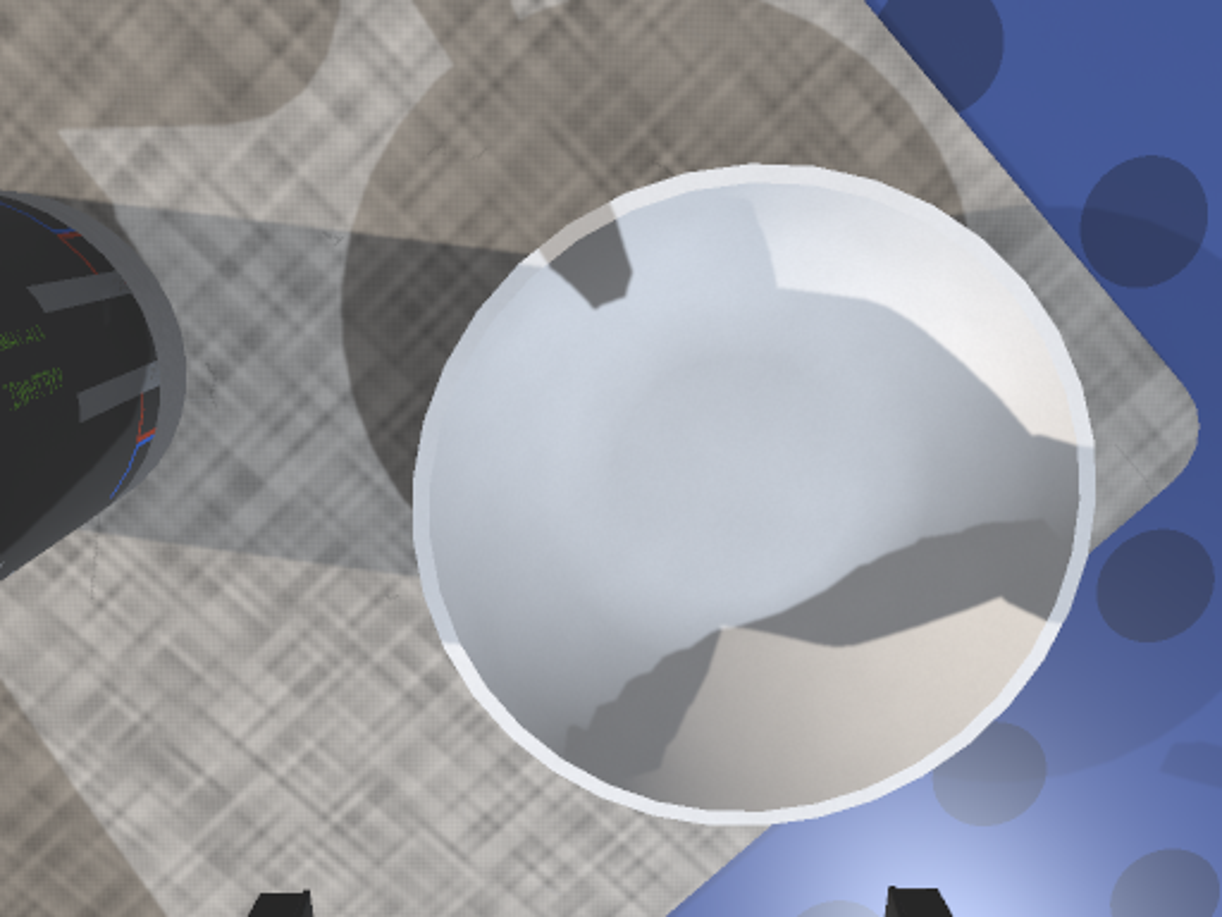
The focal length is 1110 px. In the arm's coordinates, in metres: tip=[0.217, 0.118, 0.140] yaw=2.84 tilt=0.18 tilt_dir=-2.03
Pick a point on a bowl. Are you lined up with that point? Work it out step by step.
Bowl: pixel (753, 495)
Going straight down, the gripper lands at: (588, 675)
Gap right in the picture ≈ 0.033 m
Gap up in the picture ≈ 0.034 m
Picture right, in the arm's axes = (cos(yaw), sin(yaw)) = (cos(2.84), sin(2.84)) = (-0.955, 0.297)
Picture up, in the arm's axes = (-sin(yaw), cos(yaw)) = (-0.297, -0.955)
Move = gap right · picture right + gap up · picture up = 0.033 · (-0.955, 0.297) + 0.034 · (-0.297, -0.955) = (-0.042, -0.023) m
Goal = tip + move = (0.217, 0.118) + (-0.042, -0.023) = (0.175, 0.095) m
Distance to move = √((-0.042)² + (-0.023)²) = 0.048 m
Lined up (within 0.02 m)? 0.048 ≥ 0.02, so no
